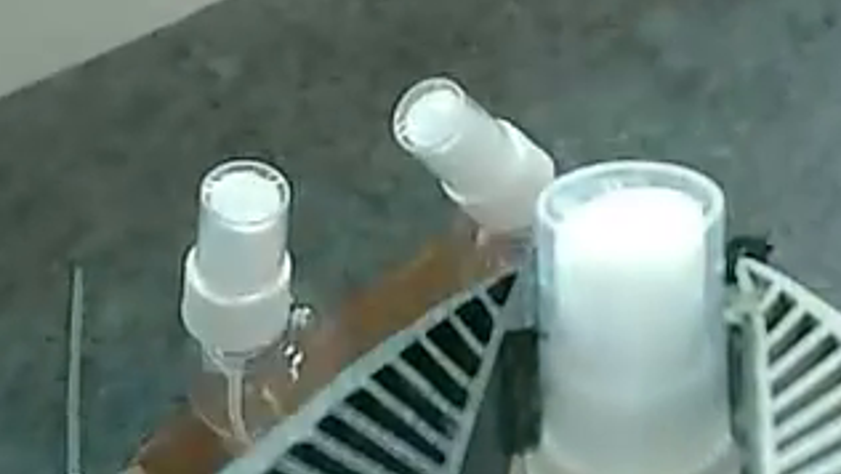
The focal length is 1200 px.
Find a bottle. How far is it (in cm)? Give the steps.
Pixel: (243, 318)
Opposite edges: (181, 311), (290, 300)
Size in the image = √((290 - 181)² + (311 - 300)²) = 110 px
Real size ≈ 2.3 cm
Distance = focal length × real size / size in the image = 1200 × 2.3 / 110 = 25.1 cm
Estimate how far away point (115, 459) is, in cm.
36.2
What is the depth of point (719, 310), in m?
0.132
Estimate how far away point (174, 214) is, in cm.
41.6
